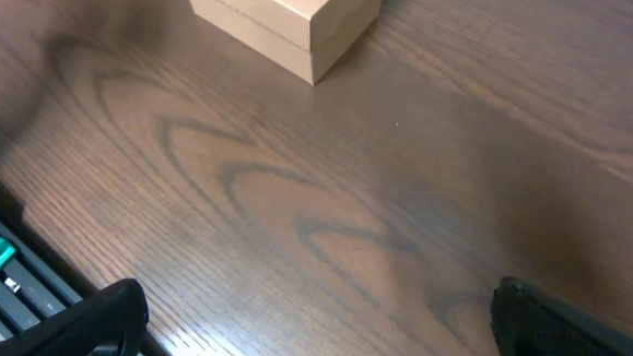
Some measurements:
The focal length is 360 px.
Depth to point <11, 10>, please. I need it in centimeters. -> 45 cm.
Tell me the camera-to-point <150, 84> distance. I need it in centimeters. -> 41 cm.
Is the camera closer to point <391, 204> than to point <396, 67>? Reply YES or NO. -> YES.
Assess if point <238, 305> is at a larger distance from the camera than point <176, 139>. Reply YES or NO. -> NO.
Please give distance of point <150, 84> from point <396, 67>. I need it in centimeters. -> 28 cm.
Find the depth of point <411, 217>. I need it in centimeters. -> 34 cm.
